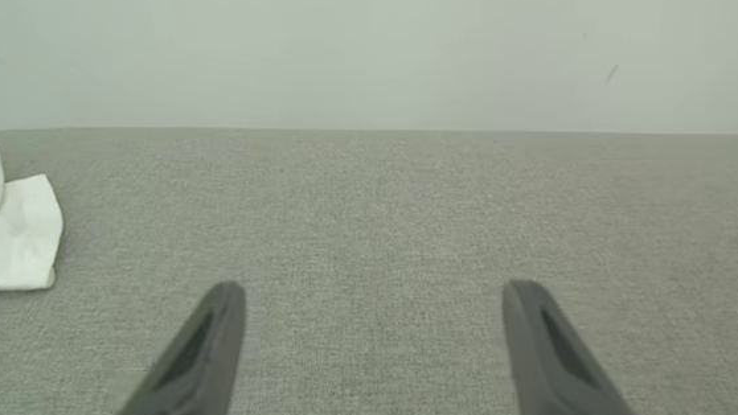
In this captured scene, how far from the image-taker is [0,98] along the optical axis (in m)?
0.617

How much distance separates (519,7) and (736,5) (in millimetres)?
203

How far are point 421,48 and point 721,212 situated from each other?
339mm

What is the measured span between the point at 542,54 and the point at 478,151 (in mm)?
247

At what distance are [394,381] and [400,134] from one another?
249 millimetres

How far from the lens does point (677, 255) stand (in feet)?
0.988

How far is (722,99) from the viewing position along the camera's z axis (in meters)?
0.640

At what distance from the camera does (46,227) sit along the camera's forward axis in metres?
0.303

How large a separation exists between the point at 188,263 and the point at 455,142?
0.214 metres

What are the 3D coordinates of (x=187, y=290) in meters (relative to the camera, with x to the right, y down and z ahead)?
(-0.079, 0.036, 0.274)

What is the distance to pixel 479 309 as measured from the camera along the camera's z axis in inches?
10.30

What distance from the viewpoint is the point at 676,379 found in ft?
0.755

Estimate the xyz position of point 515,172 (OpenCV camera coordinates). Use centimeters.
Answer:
(8.7, -2.0, 38.2)

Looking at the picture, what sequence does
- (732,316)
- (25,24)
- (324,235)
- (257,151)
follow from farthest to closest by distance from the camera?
(25,24) → (257,151) → (324,235) → (732,316)

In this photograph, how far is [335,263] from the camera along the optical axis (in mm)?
290

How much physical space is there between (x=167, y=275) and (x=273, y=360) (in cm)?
7.6

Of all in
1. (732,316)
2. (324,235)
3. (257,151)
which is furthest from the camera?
(257,151)

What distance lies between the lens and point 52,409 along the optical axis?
0.217 metres

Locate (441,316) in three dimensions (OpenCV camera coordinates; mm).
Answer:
(30, 45, 259)

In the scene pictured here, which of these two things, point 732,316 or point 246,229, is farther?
point 246,229

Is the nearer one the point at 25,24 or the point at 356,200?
the point at 356,200

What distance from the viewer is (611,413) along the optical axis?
0.077 m
